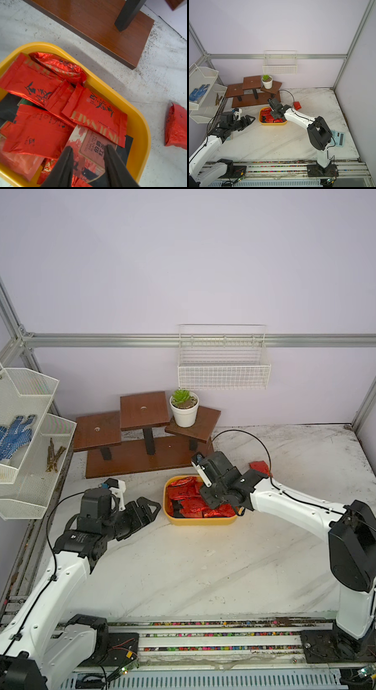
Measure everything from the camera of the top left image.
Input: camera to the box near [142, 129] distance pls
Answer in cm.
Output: about 17.8 cm
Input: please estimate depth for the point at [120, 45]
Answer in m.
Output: about 0.249 m
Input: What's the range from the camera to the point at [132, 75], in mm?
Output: about 262 mm
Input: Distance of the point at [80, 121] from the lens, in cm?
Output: about 14.3 cm
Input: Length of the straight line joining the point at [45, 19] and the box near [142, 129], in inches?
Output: about 11.4 in
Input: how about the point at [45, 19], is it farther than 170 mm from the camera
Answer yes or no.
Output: yes
